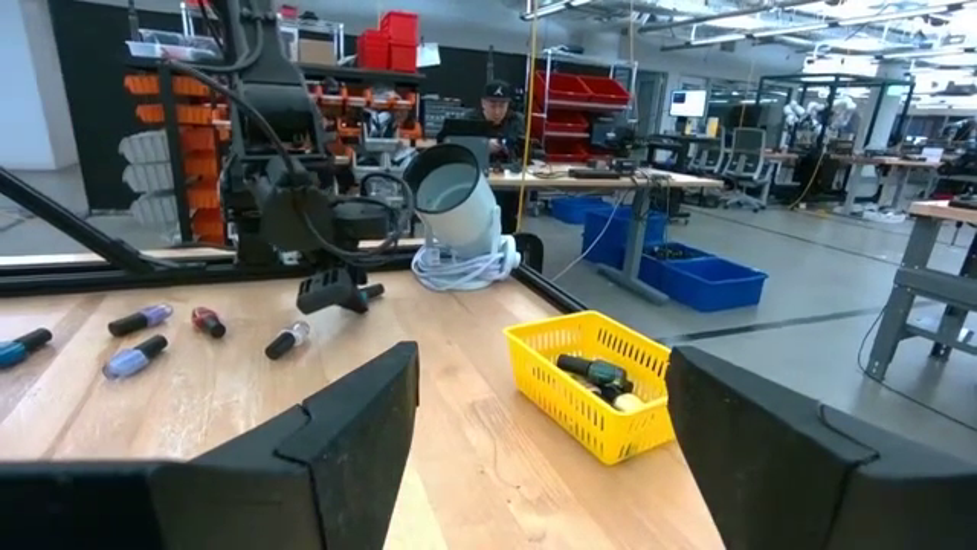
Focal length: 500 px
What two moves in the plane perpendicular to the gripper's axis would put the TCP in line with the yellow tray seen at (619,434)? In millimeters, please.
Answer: right: 78 mm, down: 168 mm
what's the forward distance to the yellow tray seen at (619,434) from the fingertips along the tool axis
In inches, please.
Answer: 7.4 in
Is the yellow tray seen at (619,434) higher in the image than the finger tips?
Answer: no
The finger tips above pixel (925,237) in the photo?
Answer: no
